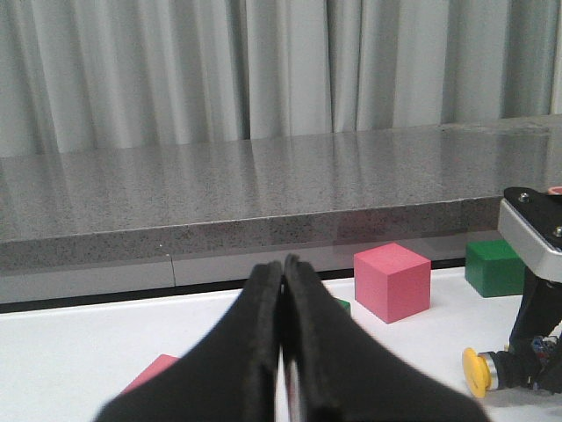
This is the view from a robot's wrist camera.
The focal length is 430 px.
> In the camera view, does sliding the green cube near [494, 270] away from the red cube near [392, 274] mean moving it right or left?
right
> If the green cube near [494, 270] and the red cube near [392, 274] were accidentally swapped, on which side of the green cube near [494, 270] would the red cube near [392, 274] then be, right or left?
right
